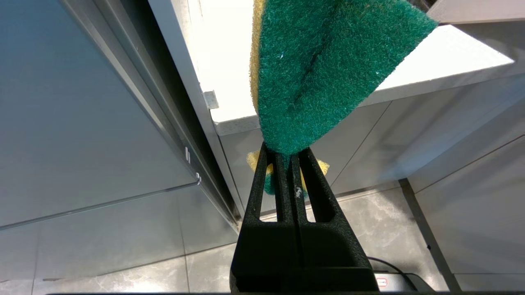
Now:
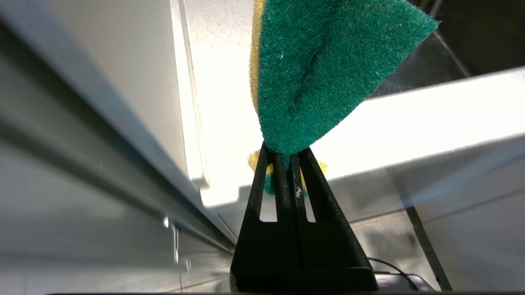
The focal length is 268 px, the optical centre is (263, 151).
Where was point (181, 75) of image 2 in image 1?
[191, 12]
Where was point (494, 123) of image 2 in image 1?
[472, 57]
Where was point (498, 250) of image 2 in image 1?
[484, 207]
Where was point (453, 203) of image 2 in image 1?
[443, 168]
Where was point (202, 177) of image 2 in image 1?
[212, 93]
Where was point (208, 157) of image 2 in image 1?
[216, 84]
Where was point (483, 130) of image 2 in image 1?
[463, 62]
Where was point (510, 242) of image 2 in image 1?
[494, 197]
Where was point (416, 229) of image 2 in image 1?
[408, 199]
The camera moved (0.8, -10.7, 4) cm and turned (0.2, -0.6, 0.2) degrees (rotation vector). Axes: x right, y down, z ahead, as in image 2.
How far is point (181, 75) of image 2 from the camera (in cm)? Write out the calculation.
In image 1: (191, 12)
Lens distortion: small
Corrected for the turn = (191, 12) rotated by (-0.2, 0.6, -0.2) degrees = (194, 14)
Shift in y = 14 - 75 = -61 px
Pixels from centre = 14 - 151 = -137 px
Depth = (focal length * move down - pixels from centre * move ahead) / shift = (268 * (-10.7) - (-137) * 4) / (-61) = (-2867.6 - (-548)) / (-61) = -2319.6 / (-61) = 38.0 cm
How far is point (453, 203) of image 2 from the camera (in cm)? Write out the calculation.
In image 1: (443, 168)
Lens distortion: small
Corrected for the turn = (443, 168) rotated by (-0.2, 0.6, -0.2) degrees = (447, 168)
Shift in y = 168 - 203 = -35 px
Pixels from centre = 168 - 151 = 17 px
Depth = (focal length * move down - pixels from centre * move ahead) / shift = (268 * (-10.7) - 17 * 4) / (-35) = (-2867.6 - 68) / (-35) = -2935.6 / (-35) = 83.9 cm
